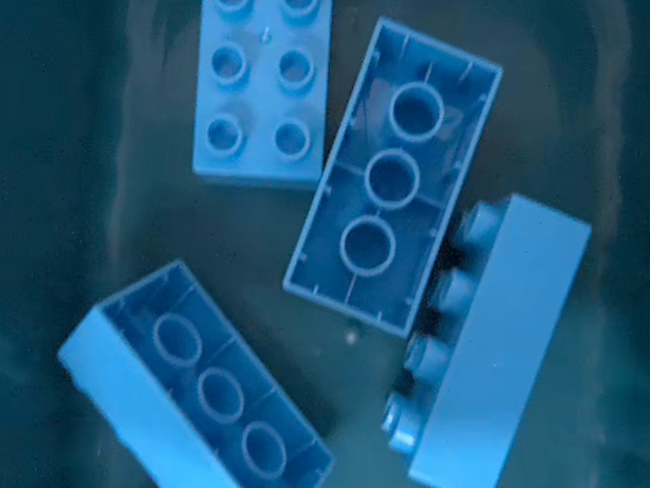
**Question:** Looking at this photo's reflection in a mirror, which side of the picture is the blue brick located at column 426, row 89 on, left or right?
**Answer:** left

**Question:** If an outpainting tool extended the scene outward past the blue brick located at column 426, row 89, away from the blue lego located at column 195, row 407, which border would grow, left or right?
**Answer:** right

